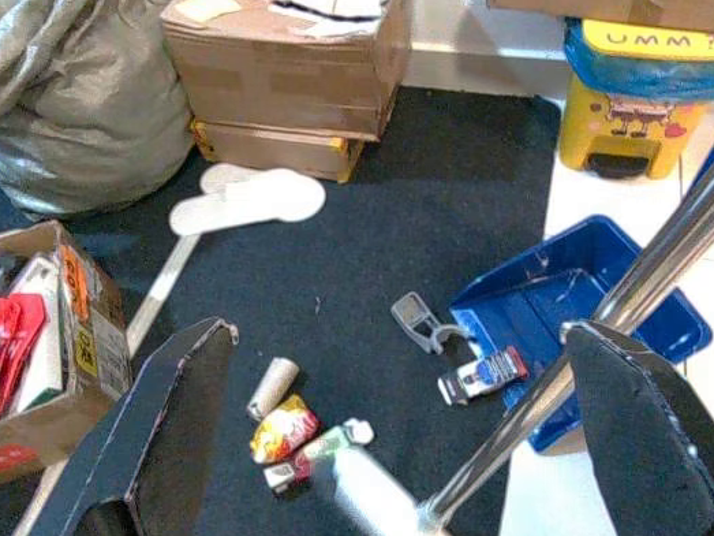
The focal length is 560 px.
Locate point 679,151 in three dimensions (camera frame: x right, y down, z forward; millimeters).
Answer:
(557, -202, 943)

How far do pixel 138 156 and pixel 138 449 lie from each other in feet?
3.281

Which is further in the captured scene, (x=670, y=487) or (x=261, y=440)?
(x=261, y=440)

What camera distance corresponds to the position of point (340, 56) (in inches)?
33.87

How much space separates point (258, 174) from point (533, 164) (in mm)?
527

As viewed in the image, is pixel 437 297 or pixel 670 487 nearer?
pixel 670 487

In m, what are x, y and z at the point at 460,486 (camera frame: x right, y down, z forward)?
(0.090, 0.190, 0.478)

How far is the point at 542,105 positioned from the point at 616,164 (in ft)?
0.714

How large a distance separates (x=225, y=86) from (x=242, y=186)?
0.192 meters

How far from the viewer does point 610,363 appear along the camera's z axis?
0.094m

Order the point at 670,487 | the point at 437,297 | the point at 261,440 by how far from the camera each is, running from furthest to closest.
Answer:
1. the point at 437,297
2. the point at 261,440
3. the point at 670,487

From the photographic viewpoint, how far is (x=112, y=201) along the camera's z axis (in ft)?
3.394

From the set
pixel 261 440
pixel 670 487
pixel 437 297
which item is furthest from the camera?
pixel 437 297

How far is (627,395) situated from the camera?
8.8cm

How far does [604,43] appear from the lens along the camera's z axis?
0.826m

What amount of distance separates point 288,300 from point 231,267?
0.132 meters

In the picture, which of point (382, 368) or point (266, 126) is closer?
point (382, 368)

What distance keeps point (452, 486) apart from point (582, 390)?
42.0 centimetres

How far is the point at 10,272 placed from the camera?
84.9 centimetres

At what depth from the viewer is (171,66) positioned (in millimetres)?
958

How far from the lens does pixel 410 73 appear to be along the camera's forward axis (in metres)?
1.169

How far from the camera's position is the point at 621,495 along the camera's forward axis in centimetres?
8.7

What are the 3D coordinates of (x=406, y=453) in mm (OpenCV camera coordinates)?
(69, 262, 777)
